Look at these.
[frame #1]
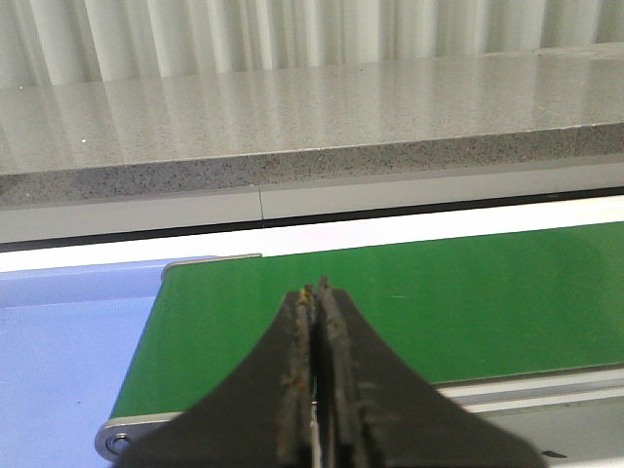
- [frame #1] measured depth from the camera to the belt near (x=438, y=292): 32.5 cm
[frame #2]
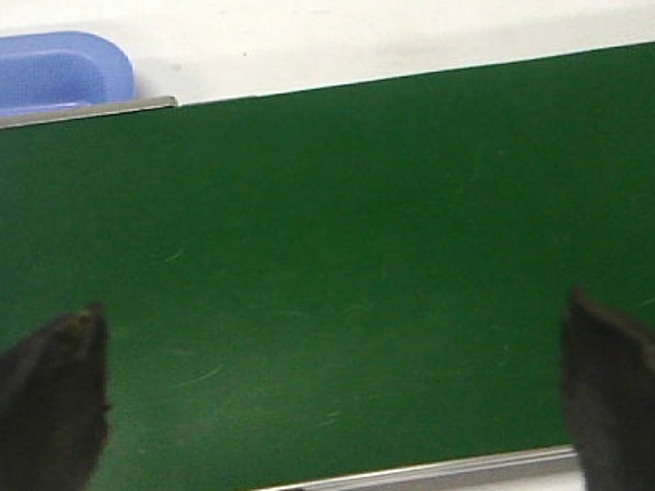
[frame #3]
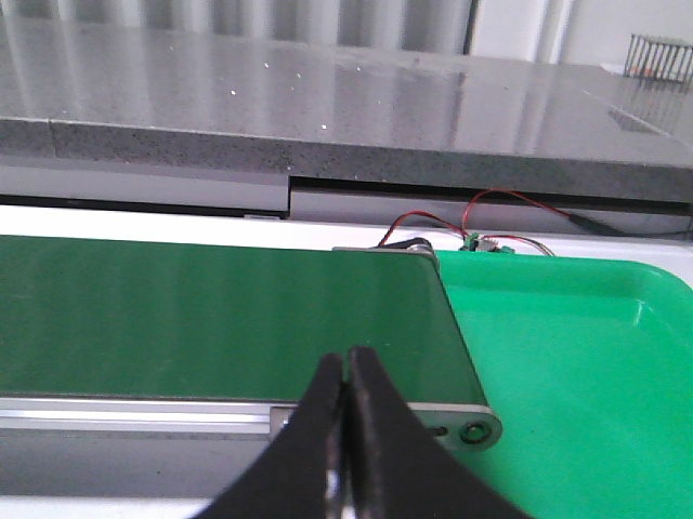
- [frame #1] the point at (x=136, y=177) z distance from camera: 53.6 cm
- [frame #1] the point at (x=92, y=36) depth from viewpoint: 98.6 cm
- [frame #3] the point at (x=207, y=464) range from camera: 28.4 cm
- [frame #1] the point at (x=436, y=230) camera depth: 53.4 cm
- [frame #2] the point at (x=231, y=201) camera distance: 28.1 cm
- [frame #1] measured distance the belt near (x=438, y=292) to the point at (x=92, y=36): 94.5 cm
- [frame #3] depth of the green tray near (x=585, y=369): 38.4 cm
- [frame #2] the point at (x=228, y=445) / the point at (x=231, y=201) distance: 8.5 cm
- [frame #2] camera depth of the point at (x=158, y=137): 29.3 cm
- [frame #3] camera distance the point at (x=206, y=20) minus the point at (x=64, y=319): 72.9 cm
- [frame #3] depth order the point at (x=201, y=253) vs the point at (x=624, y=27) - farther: the point at (x=624, y=27)
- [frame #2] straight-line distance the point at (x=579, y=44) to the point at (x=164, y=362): 25.1 cm
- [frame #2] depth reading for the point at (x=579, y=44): 37.2 cm
